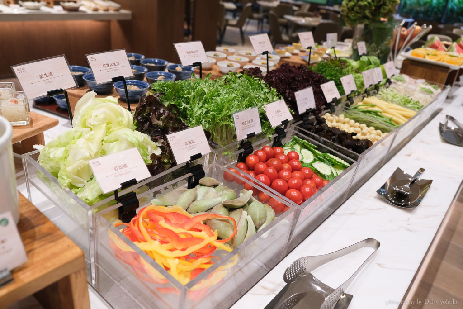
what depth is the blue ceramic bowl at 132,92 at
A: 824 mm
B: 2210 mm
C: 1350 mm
C
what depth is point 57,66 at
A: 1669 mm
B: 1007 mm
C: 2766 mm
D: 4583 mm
B
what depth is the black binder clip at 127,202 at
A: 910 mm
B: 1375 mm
A
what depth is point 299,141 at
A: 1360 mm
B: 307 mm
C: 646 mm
A
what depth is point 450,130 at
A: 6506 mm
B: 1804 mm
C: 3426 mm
B
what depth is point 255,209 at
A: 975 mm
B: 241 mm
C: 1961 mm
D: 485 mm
A
